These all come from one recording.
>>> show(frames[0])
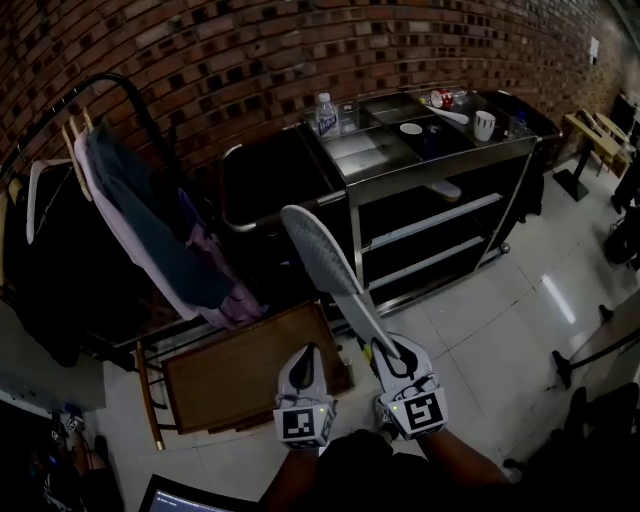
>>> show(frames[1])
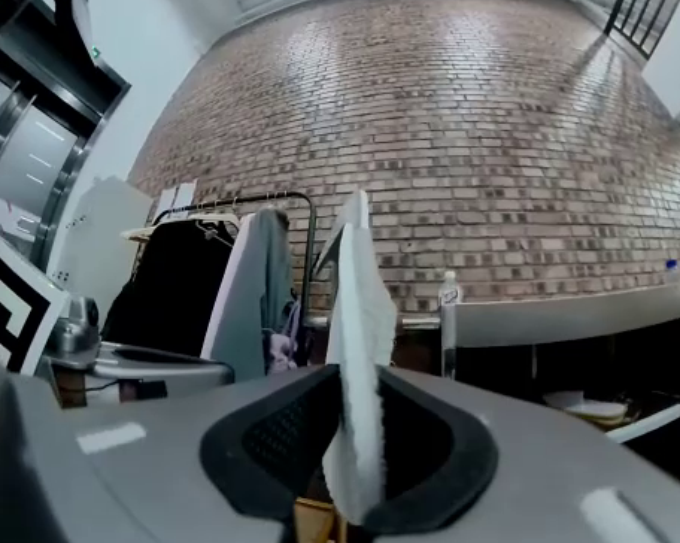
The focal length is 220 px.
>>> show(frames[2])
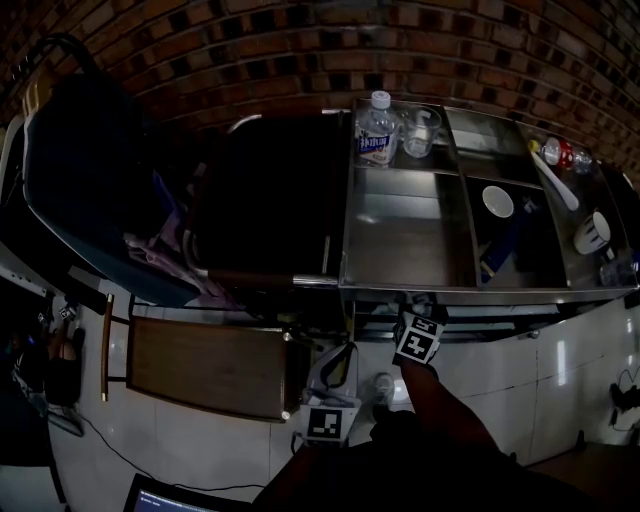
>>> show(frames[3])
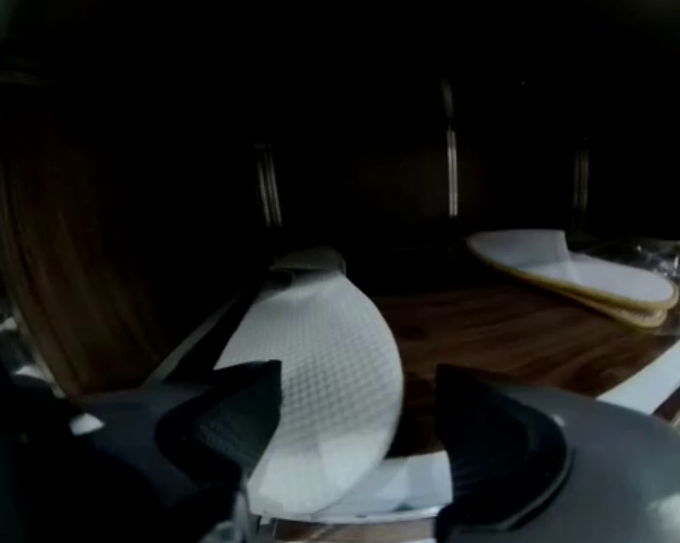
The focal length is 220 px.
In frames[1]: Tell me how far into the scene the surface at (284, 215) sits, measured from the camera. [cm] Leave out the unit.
78.3
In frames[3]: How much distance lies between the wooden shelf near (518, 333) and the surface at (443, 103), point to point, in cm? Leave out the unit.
38.3
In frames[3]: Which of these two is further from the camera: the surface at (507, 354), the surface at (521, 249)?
surface at (521, 249)
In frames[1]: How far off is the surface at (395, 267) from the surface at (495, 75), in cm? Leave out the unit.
146.0
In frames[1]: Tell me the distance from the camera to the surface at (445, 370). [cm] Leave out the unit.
35.9
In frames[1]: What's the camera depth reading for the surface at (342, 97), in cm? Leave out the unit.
120.3
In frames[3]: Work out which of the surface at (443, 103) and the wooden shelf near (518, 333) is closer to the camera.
wooden shelf near (518, 333)
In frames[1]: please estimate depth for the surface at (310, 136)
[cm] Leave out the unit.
118.3
